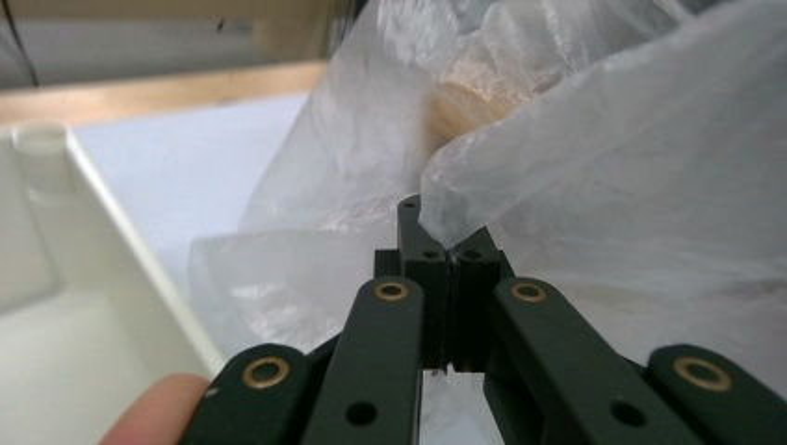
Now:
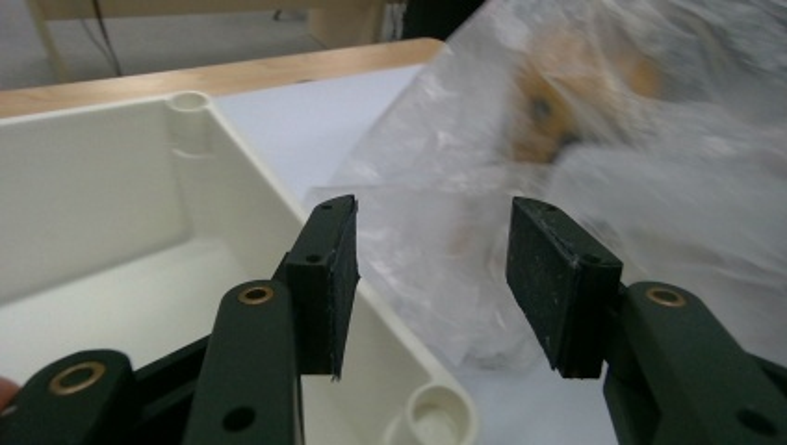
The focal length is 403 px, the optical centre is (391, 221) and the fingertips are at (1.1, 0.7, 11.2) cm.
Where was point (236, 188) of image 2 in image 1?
[103, 237]
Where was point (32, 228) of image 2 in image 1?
out of view
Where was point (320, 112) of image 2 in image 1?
[238, 137]
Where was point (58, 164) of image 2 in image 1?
out of view
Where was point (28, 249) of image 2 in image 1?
out of view
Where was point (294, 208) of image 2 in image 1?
[151, 269]
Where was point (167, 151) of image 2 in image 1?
[22, 195]
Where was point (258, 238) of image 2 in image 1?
[132, 295]
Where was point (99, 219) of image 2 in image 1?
out of view
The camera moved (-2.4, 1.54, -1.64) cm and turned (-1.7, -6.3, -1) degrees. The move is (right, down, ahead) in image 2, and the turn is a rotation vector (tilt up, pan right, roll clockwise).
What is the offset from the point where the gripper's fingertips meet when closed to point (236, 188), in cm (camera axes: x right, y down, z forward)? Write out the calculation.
Same point in image 1: (103, 237)
Lens distortion: small
With the camera's turn undone = (103, 237) rotated by (1.7, 6.3, 1) degrees = (165, 220)
Parallax in x = 165 - 236 = -71 px
Pixels from centre = 165 - 391 = -226 px
Depth = (focal length * move right - pixels from centre * move ahead) / parallax = (403 * (-2.4) - (-226) * (-1.64)) / (-71) = (-967.2 - 370.64) / (-71) = -1337.84 / (-71) = 18.8 cm
Right of the camera = (x - centre x) * depth / focal length = (236 - 391) * 18.8 / 403 = -7.2 cm
Down from the camera = (y - centre y) * depth / focal length = (188 - 221) * 18.8 / 403 = -1.5 cm
Offset = (right, down, depth) - fingertips = (-7.2, -1.5, 18.8) - (1.1, 0.7, 11.2) = (-8.3, -2.2, 7.6) cm
Is that point where the fingertips would close? no
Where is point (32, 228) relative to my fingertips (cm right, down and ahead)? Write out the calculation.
Same point in image 1: out of view, so can't triangulate
Depth by eye: about 17.9 cm
Right of the camera: about -16.1 cm
Down from the camera: about 0.3 cm
Offset = (right, down, depth) - fingertips = (-16.1, 0.3, 17.9) - (1.1, 0.7, 11.2) = (-17.2, -0.4, 6.7) cm
Is that point where the fingertips would close? no
